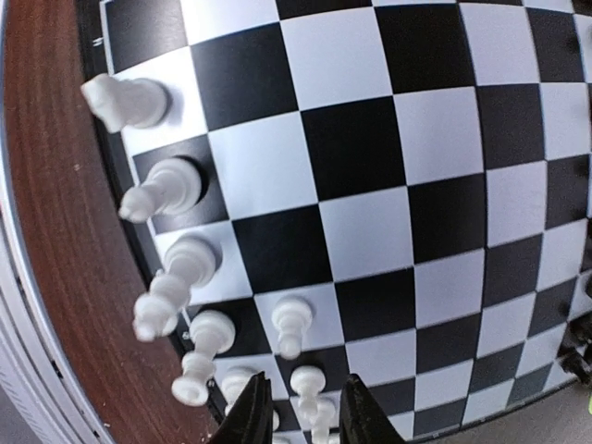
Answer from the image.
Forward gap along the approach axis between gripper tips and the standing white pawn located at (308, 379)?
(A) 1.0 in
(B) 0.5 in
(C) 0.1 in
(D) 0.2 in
(A)
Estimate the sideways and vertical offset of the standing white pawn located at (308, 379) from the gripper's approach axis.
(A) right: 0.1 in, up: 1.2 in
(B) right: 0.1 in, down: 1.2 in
(B)
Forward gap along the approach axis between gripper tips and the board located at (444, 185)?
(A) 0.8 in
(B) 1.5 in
(B)
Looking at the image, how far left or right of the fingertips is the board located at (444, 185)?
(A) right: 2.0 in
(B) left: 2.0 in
(A)
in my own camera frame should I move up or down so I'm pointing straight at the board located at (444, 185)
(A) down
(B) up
(B)
